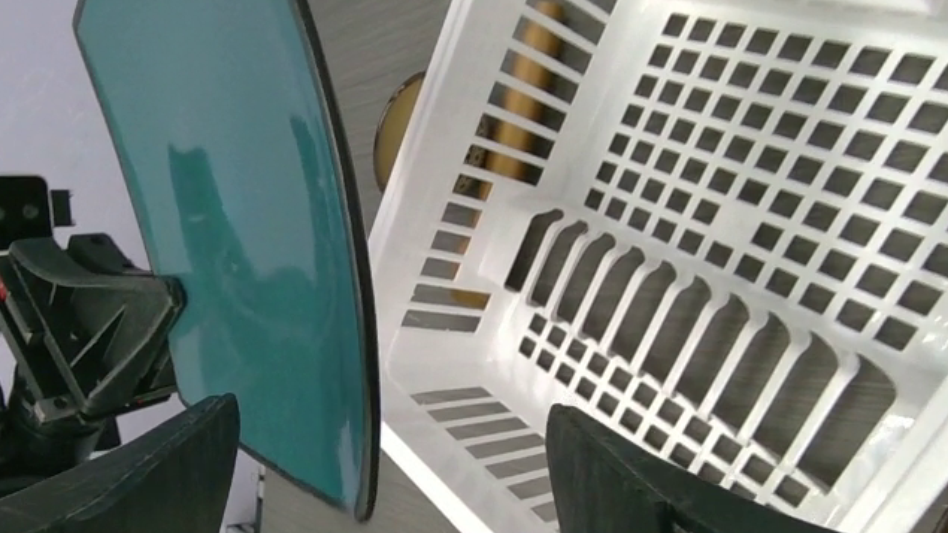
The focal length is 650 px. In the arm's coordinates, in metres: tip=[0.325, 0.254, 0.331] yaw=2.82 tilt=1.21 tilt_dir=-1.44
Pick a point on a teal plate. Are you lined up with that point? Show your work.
Teal plate: at (200, 53)
Going straight down, the gripper lands at: (816, 413)
Gap right in the image ~ -0.055 m
Gap up in the image ~ 0.103 m
Image right, in the arm's axes = (cos(yaw), sin(yaw)) = (cos(2.82), sin(2.82)) = (-0.949, 0.316)
Image up, in the arm's axes = (-sin(yaw), cos(yaw)) = (-0.316, -0.949)
Move = gap right * image right + gap up * image up = -0.055 * (-0.949, 0.316) + 0.103 * (-0.316, -0.949) = (0.020, -0.115) m
Target = tip + move = (0.325, 0.254) + (0.020, -0.115) = (0.345, 0.139) m
Distance to move = sqrt(0.020**2 + (-0.115)**2) = 0.117 m
Lined up (within 0.02 m)? 0.117 >= 0.02, so no
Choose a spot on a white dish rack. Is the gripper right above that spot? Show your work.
White dish rack: at (738, 278)
Going straight down, the gripper lands at: (816, 413)
Gap right in the image ~ -0.037 m
Gap up in the image ~ 0.078 m
Image right, in the arm's axes = (cos(yaw), sin(yaw)) = (cos(2.82), sin(2.82)) = (-0.949, 0.316)
Image up, in the arm's axes = (-sin(yaw), cos(yaw)) = (-0.316, -0.949)
Move = gap right * image right + gap up * image up = -0.037 * (-0.949, 0.316) + 0.078 * (-0.316, -0.949) = (0.010, -0.086) m
Target = tip + move = (0.325, 0.254) + (0.010, -0.086) = (0.335, 0.168) m
Distance to move = sqrt(0.010**2 + (-0.086)**2) = 0.087 m
Lined up (within 0.02 m)? 0.087 >= 0.02, so no
